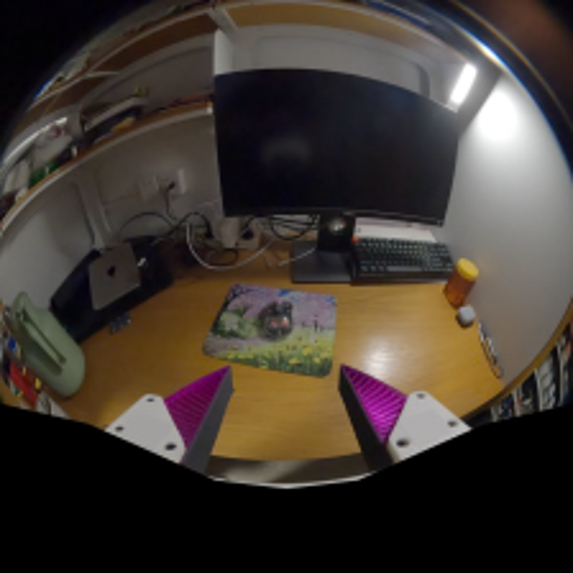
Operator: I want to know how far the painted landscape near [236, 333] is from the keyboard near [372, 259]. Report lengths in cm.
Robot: 39 centimetres
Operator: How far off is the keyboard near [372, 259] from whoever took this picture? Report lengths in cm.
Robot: 56 centimetres
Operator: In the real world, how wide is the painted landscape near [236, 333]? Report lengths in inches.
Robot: 10 inches
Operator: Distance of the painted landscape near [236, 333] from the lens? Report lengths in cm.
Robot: 46 centimetres
